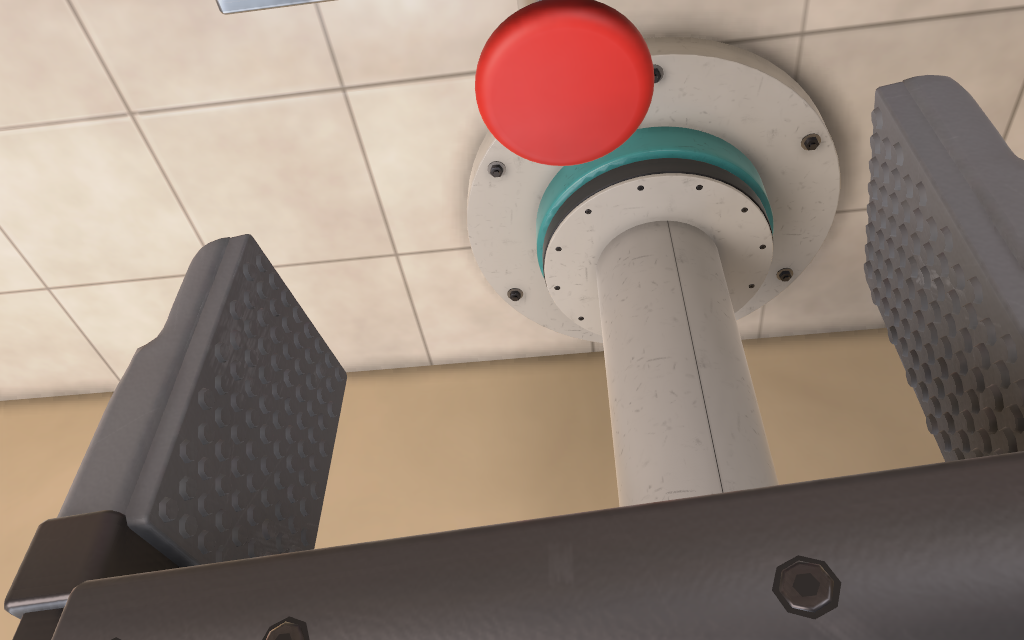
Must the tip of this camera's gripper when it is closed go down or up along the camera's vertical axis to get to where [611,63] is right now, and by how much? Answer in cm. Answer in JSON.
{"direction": "up", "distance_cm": 3.8}

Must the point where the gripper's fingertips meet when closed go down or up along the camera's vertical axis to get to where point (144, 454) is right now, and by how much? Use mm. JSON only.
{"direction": "down", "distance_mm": 28}

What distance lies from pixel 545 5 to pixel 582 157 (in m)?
0.033

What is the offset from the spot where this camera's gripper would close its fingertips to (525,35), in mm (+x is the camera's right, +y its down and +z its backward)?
(-6, -42, -17)

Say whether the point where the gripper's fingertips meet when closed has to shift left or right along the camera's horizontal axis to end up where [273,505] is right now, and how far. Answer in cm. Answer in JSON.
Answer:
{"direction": "left", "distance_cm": 4.5}

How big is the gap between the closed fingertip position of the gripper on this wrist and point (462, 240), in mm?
1128

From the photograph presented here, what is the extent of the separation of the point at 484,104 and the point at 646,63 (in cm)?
3.3

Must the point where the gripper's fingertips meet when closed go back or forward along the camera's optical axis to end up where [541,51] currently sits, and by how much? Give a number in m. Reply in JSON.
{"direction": "forward", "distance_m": 0.019}

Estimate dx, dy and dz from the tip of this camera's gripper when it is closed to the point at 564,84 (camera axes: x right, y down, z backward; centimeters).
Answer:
(0.1, -3.5, -2.4)

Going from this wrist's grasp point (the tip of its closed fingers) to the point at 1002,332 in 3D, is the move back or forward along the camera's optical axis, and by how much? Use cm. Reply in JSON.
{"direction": "back", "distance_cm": 5.0}

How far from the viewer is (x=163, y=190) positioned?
3.871ft

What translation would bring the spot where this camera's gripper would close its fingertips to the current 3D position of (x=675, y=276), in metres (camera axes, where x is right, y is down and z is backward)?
(0.191, -0.042, -0.834)

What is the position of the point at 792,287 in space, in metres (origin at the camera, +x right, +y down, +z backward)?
(0.470, -0.054, -1.321)

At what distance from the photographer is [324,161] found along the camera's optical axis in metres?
1.141

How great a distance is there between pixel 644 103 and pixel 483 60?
0.033 metres

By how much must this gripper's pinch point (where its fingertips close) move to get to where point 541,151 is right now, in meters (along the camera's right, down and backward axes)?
(-0.003, -0.025, -0.035)

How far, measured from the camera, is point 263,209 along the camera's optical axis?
1.205 meters

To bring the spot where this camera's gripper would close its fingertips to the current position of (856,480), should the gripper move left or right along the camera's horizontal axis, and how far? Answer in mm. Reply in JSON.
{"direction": "right", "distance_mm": 19}

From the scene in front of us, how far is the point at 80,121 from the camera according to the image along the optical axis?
109.4 centimetres

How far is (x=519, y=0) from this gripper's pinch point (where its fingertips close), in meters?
0.060
